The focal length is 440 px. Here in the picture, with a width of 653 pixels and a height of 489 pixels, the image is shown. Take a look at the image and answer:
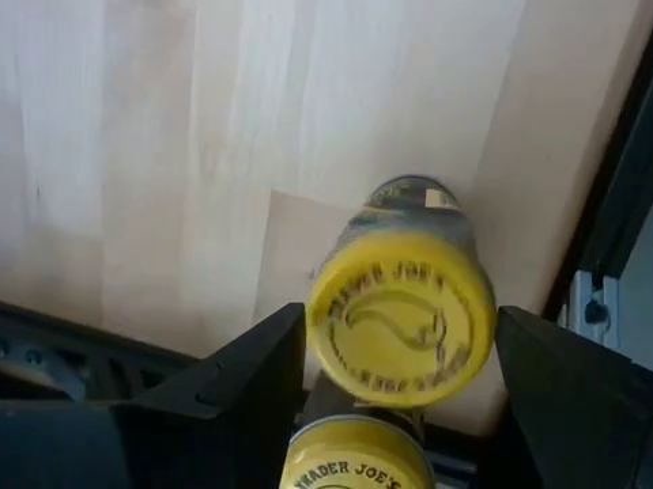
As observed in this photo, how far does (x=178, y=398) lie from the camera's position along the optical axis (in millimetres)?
62

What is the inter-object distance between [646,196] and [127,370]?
0.27m

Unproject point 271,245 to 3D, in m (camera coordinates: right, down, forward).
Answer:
(-0.028, 0.000, 0.230)

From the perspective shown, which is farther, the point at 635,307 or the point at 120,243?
the point at 120,243

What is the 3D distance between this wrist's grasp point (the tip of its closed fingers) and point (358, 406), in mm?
49

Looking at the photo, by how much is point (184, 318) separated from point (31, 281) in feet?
0.33

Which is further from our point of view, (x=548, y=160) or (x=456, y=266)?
(x=548, y=160)

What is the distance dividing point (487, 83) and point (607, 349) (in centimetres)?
14.0

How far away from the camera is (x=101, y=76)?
223 mm

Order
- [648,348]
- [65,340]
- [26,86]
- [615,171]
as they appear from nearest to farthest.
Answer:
[615,171]
[648,348]
[26,86]
[65,340]

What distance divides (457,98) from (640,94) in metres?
0.07

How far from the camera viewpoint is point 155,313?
0.26 meters

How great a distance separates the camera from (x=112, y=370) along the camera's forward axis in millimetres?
241

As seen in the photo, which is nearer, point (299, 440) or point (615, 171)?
point (299, 440)

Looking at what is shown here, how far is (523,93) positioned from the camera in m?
0.18

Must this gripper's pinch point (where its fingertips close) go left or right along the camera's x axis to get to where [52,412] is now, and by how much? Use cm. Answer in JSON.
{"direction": "left", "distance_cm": 3.9}

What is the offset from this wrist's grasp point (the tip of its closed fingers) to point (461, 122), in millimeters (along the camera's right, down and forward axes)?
(43, -74, 82)

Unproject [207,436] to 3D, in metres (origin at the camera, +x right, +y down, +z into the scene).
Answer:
(-0.014, 0.023, 0.054)

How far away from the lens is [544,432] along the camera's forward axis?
8.0 centimetres

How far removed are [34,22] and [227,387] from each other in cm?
24.0

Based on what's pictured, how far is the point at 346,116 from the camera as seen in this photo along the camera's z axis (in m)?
0.20

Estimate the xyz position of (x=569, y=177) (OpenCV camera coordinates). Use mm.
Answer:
(107, -30, 187)

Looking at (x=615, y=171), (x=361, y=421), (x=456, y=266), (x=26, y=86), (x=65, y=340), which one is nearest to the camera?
(x=456, y=266)

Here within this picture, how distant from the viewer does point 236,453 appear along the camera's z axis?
0.206ft

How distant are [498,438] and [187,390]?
21.9cm

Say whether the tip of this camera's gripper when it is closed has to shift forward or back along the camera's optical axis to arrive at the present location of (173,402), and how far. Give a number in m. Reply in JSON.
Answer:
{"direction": "back", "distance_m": 0.047}

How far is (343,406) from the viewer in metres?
0.14
